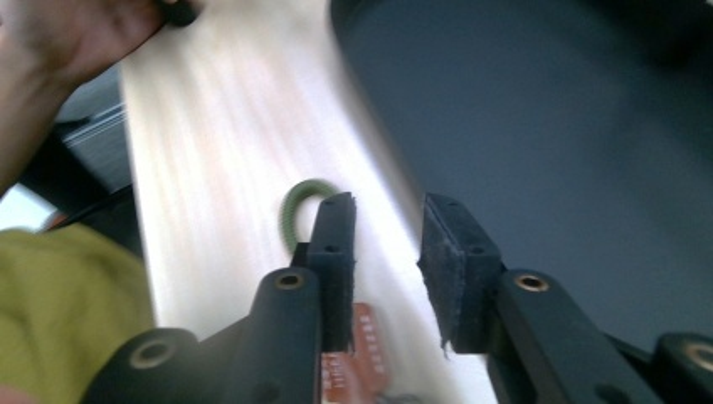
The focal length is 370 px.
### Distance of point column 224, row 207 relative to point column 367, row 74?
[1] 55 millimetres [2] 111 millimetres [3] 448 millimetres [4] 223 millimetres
2

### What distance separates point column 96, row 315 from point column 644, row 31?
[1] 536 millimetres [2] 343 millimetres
2

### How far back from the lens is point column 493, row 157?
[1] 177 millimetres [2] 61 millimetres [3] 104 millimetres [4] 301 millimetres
1

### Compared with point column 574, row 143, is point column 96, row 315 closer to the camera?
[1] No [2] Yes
1

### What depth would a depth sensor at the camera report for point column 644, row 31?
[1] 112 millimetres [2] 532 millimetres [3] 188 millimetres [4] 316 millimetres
3

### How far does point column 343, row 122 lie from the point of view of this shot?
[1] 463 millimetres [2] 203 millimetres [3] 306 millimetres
2

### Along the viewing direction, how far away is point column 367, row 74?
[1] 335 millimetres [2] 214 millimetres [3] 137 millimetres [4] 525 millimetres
2

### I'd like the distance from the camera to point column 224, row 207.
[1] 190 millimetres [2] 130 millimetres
1

